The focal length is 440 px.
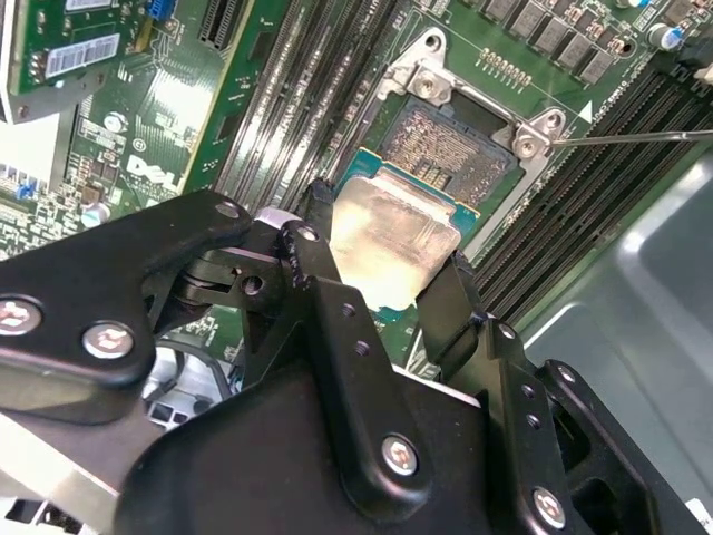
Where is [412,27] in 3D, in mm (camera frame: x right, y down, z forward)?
(20, -82, 151)

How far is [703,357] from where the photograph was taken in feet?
0.486

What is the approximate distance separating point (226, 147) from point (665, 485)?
0.163 m

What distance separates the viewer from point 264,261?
4.13 inches

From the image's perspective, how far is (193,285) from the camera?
0.098 m

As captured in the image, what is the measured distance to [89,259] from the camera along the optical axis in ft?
0.232

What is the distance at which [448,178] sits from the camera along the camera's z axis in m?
0.181

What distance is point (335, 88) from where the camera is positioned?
162 mm

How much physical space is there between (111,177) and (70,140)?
20 mm

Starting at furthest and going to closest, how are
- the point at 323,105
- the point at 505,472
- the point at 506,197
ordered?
the point at 506,197 → the point at 323,105 → the point at 505,472

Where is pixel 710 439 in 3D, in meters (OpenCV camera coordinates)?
(0.111, 0.054, 0.136)

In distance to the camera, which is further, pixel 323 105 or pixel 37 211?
pixel 37 211

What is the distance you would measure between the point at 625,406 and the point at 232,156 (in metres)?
0.179

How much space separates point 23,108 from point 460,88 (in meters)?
0.132

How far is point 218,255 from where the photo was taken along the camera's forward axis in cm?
9.9

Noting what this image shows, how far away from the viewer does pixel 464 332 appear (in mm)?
127

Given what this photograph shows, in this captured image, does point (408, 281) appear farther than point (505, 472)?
Yes

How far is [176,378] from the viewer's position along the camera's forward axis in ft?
0.868

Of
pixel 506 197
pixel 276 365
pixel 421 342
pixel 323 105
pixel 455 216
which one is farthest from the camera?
pixel 421 342

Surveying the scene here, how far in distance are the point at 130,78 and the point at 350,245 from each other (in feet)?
0.343

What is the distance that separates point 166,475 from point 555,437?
70 millimetres

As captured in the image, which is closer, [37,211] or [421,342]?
[37,211]

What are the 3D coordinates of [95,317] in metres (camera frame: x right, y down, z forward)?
(-0.037, 0.007, 0.062)
